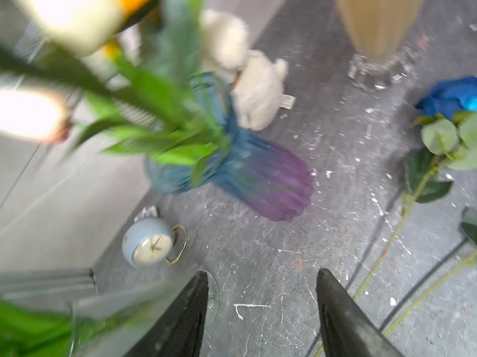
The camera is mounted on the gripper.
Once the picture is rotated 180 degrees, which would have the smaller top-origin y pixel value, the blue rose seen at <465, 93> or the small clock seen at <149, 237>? The small clock
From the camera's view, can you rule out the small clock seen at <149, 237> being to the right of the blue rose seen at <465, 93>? Yes
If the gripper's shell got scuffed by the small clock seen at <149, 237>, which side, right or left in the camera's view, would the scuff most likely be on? Left
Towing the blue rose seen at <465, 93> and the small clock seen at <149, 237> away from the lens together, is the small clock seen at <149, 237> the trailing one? No
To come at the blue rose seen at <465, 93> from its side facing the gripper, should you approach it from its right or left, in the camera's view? Left
